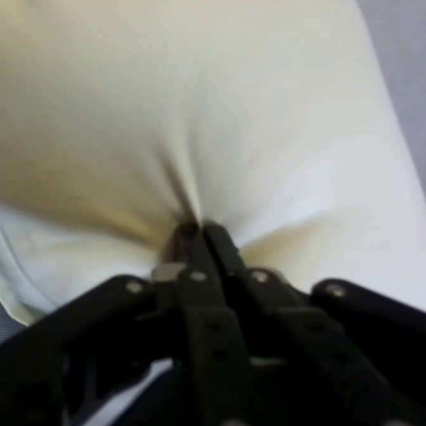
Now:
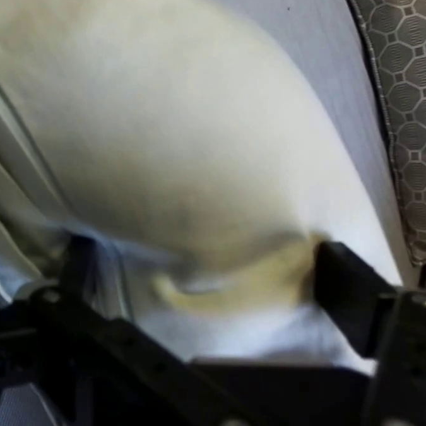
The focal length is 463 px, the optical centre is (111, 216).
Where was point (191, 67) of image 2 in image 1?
out of view
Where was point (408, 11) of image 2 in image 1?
out of view
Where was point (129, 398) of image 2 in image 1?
on the gripper
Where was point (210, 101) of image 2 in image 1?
out of view
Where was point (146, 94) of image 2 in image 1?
out of view
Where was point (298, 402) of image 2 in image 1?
on the gripper
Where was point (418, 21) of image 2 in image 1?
out of view
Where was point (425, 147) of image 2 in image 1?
out of view
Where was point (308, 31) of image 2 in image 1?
out of view
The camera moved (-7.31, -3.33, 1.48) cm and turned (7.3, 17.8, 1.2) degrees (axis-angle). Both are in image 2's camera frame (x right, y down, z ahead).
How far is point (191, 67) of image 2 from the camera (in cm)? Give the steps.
Match in image 1: out of view, so can't triangulate
Estimated depth ≈ 15.3 cm
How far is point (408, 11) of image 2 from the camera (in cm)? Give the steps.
Match in image 1: out of view, so can't triangulate
Estimated depth ≈ 74.5 cm
